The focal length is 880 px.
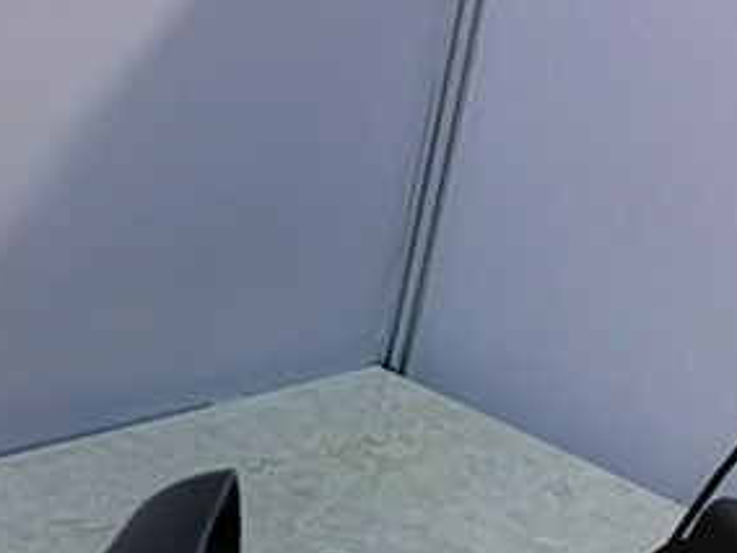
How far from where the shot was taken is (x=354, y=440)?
839 millimetres

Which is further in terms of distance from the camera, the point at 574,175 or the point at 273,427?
the point at 574,175

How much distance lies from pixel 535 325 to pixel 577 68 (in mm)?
298

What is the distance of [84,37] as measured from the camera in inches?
25.48

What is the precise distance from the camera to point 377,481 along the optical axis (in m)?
0.764

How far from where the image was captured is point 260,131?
2.735ft

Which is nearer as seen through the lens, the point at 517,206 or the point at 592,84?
the point at 592,84

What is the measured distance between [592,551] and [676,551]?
0.463 m

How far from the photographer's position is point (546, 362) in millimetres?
1005

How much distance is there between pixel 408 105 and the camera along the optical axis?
1004 millimetres

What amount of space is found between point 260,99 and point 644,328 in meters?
0.469

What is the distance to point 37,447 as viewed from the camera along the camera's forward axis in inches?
27.13

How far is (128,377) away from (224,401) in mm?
113

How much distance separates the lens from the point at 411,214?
3.516 ft

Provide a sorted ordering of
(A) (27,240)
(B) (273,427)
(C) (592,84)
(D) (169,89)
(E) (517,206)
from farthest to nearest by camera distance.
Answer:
(E) (517,206), (C) (592,84), (B) (273,427), (D) (169,89), (A) (27,240)

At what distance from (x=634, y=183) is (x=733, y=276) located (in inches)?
5.77

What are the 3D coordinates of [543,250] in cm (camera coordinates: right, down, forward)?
(20.0, -3.1, 99.9)

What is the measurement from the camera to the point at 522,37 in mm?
997

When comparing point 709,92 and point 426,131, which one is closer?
point 709,92

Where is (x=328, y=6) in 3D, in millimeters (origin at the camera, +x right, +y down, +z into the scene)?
(-37, -268, 852)

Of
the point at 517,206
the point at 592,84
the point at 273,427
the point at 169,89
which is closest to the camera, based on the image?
the point at 169,89

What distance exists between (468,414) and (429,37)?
0.432 m

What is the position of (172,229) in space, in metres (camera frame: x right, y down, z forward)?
(-0.175, -0.043, 0.779)
